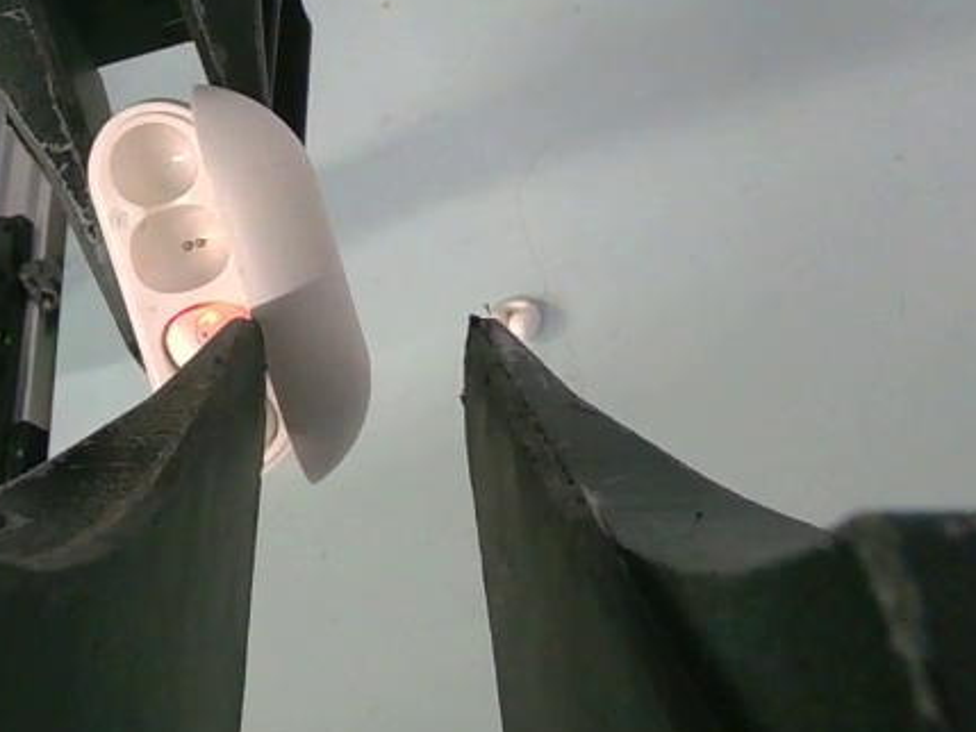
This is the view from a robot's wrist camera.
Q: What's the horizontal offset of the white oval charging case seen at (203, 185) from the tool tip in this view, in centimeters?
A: Left by 2.7 cm
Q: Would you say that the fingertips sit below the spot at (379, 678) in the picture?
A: No
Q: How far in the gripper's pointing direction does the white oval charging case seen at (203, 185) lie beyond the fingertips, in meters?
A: ~0.024 m
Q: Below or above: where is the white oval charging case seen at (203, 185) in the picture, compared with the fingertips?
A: Above
